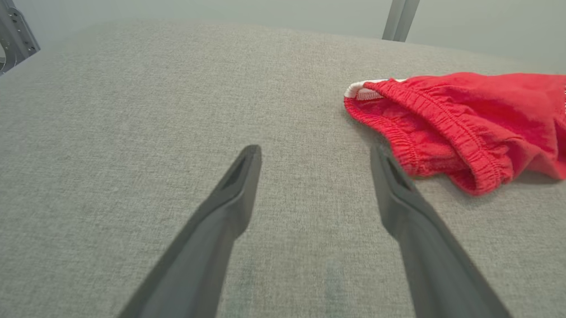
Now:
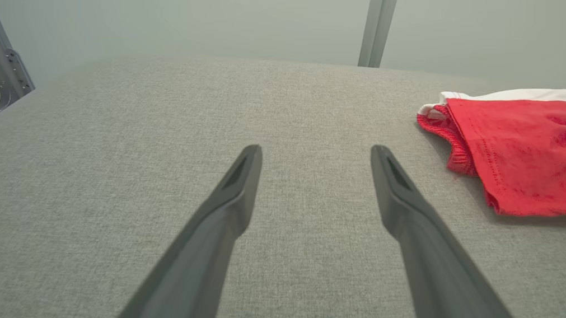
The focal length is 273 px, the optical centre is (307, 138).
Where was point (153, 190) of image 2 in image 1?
[161, 184]
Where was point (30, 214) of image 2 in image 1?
[20, 208]
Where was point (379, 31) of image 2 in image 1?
[410, 0]
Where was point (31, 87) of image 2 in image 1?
[37, 49]
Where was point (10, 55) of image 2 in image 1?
[13, 14]
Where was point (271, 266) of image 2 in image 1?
[301, 287]
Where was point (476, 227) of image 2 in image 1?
[540, 246]
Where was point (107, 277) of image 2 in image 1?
[108, 294]
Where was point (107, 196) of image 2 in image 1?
[108, 190]
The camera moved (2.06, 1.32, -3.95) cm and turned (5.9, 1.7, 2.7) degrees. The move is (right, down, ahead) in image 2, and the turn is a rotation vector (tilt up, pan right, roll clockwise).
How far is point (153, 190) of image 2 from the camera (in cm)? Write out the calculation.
Same point in image 1: (161, 184)
Lens distortion: small
Without the rotation = (161, 184) rotated by (-5.9, -1.7, -2.7) degrees = (150, 222)
Shift in y = 222 - 190 = 32 px
Pixels from centre = 222 - 138 = 84 px
Depth = (focal length × move down - pixels from centre × move ahead) / shift = (273 × 1.32 - 84 × (-3.95)) / 32 = (360.36 - (-331.8)) / 32 = 692.16 / 32 = 21.6 cm
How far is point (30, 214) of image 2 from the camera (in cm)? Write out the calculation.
Same point in image 1: (20, 208)
Lens distortion: too large to triangulate
Estimated depth ≈ 19.0 cm
